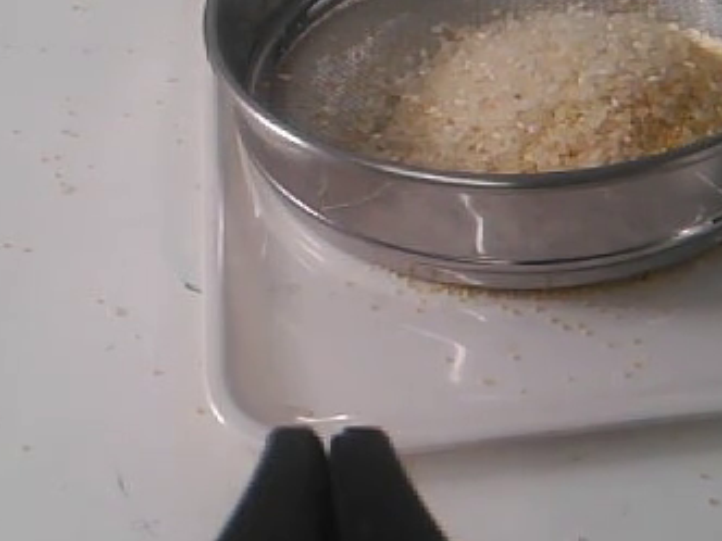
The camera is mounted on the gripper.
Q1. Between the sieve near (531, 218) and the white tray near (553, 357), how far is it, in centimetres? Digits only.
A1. 4.4

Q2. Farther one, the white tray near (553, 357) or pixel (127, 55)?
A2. pixel (127, 55)

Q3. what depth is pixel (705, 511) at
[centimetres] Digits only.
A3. 26.9

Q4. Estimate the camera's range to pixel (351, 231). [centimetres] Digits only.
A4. 31.7

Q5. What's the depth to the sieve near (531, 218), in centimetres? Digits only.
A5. 28.4

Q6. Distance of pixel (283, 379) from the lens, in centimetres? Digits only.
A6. 30.3

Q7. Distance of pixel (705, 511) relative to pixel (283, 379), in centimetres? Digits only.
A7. 11.4

